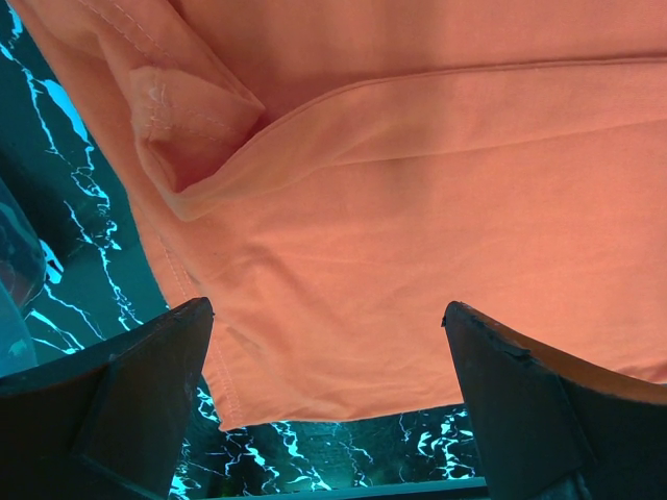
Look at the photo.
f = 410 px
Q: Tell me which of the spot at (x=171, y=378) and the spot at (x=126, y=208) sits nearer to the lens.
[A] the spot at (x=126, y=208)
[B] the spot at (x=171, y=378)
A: B
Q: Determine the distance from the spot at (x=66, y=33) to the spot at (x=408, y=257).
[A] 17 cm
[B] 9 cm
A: A
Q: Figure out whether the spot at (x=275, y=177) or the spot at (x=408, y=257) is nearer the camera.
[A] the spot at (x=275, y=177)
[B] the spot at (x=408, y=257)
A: A
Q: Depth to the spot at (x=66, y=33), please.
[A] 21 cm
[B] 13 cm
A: B
